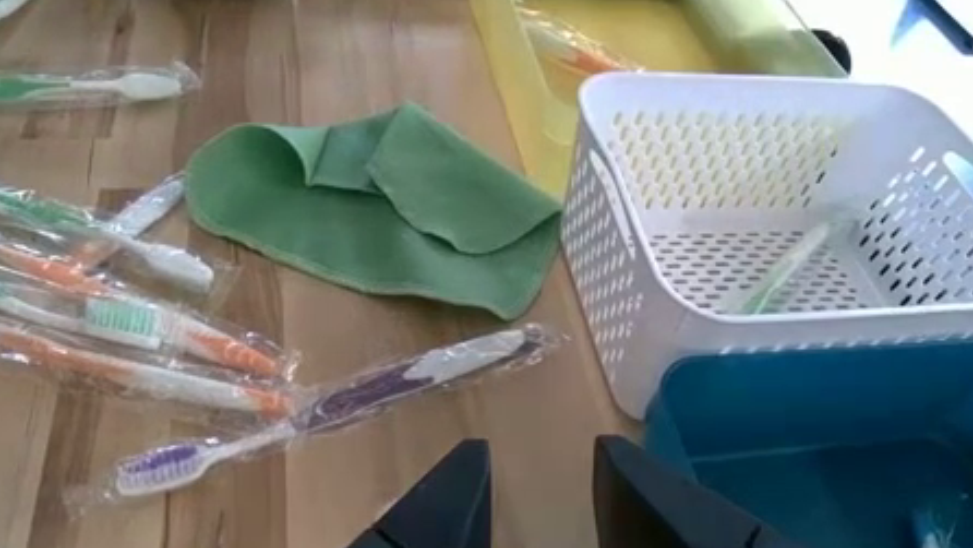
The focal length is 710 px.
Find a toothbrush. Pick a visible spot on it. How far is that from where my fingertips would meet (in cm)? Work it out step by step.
Where the fingertips would meet: pixel (553, 461), depth ≈ 10.9 cm
Toothbrush: pixel (169, 468), depth ≈ 25.4 cm
Forward = object depth - fingertip depth = 25.4 - 10.9 = 14.5 cm
Right of the fingertips ≈ -12.4 cm
Down from the fingertips ≈ 2.8 cm
Total distance = sqrt(forward^2 + right^2 + down^2) = sqrt(14.5^2 + (-12.4)^2 + 2.8^2) = 19.3 cm
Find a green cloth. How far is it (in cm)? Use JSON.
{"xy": [367, 199], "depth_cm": 36.4}
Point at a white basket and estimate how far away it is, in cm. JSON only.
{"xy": [721, 158], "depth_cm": 36.8}
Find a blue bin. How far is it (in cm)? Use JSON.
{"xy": [843, 437], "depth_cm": 31.1}
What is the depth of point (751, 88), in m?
0.341
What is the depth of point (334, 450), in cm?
28.0
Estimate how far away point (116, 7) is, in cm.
44.3
